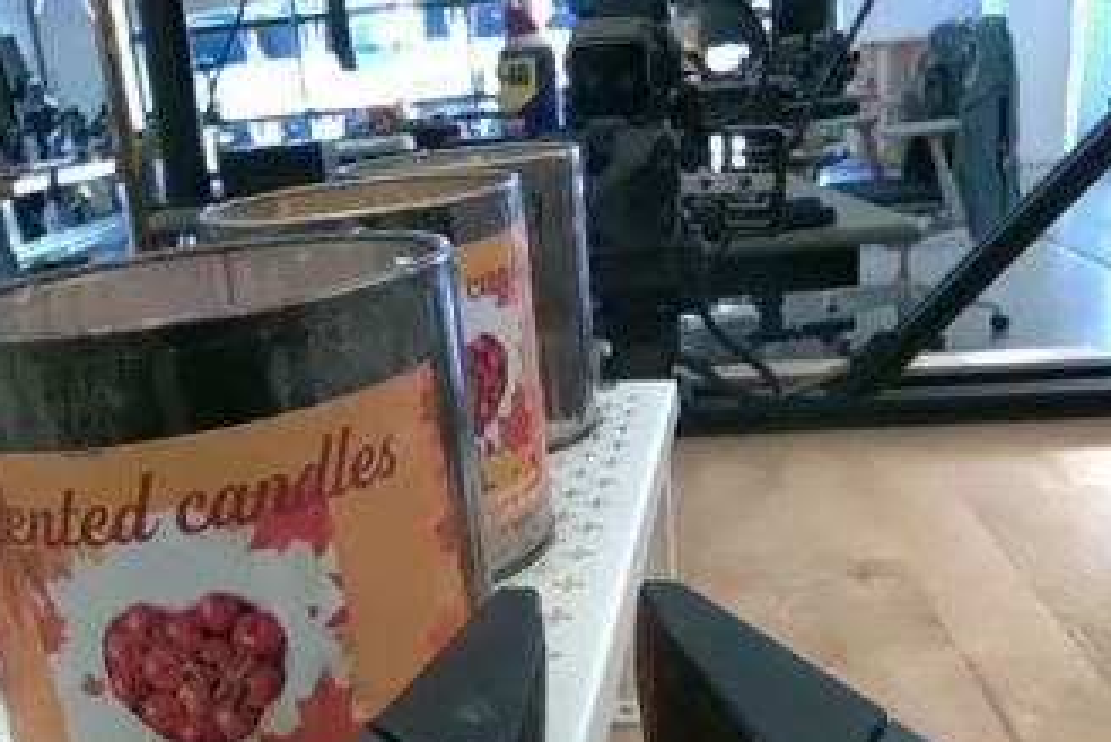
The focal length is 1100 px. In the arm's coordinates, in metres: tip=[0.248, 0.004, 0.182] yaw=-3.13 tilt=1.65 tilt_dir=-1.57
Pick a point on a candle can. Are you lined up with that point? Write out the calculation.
Candle can: at (191, 401)
Where the gripper would land if lowered vertically: below the picture
Error right in the picture ≈ -0.040 m
Error up in the picture ≈ 0.014 m
Picture right, in the arm's axes = (cos(yaw), sin(yaw)) = (cos(-3.13), sin(-3.13)) = (-1.000, -0.012)
Picture up, in the arm's axes = (-sin(yaw), cos(yaw)) = (0.012, -1.000)
Move = error right · picture right + error up · picture up = -0.040 · (-1.000, -0.012) + 0.014 · (0.012, -1.000) = (0.040, -0.014) m
New position = tip + move = (0.248, 0.004) + (0.040, -0.014) = (0.288, -0.010) m
Length of the move = √(0.040² + (-0.014)²) = 0.042 m
Lined up (within 0.02 m)? 0.042 ≥ 0.02, so no
